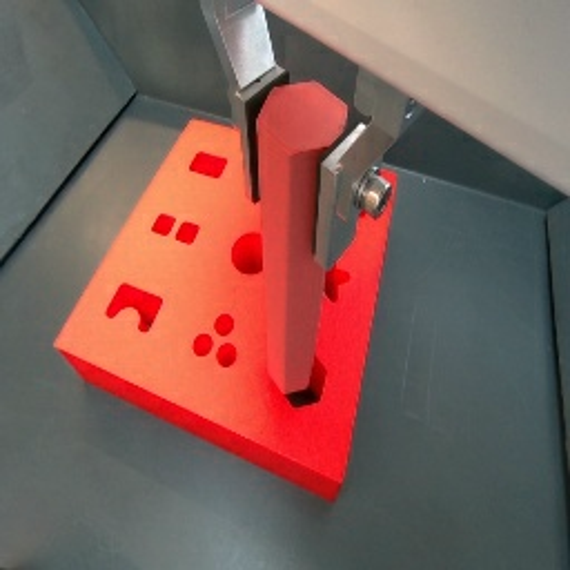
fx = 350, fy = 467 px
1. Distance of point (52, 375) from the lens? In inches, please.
12.1 in
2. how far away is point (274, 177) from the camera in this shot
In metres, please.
0.126 m
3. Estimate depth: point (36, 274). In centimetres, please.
35.9 cm
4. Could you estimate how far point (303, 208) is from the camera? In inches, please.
5.1 in
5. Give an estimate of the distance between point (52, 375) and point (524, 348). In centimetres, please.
42.5 cm
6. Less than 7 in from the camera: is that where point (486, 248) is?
no
